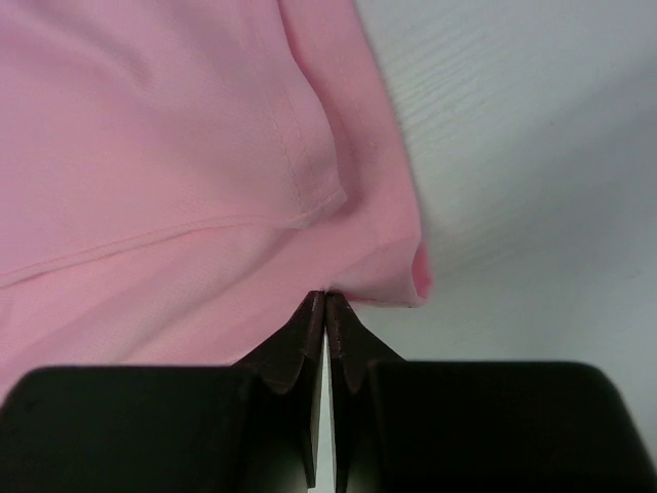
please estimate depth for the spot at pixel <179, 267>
16.4 centimetres
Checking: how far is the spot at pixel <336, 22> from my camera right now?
14.3 centimetres
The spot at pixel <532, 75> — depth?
14.5 centimetres
